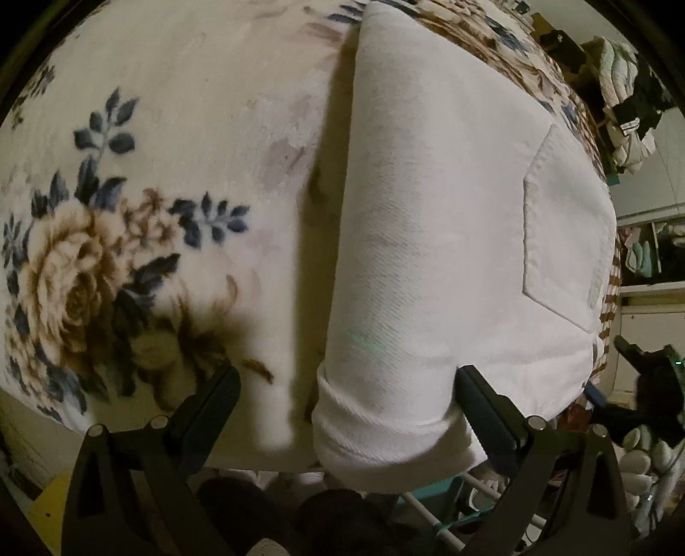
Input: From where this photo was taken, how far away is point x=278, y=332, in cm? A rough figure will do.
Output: 14 centimetres or so.
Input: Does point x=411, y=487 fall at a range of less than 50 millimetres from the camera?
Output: no
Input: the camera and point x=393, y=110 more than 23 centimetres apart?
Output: no
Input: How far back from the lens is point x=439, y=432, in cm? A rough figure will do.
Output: Looks like 9 centimetres.
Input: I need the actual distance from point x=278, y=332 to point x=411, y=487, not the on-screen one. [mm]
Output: It comes to 108 millimetres.
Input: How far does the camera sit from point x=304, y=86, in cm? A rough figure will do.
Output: 14 centimetres or so.
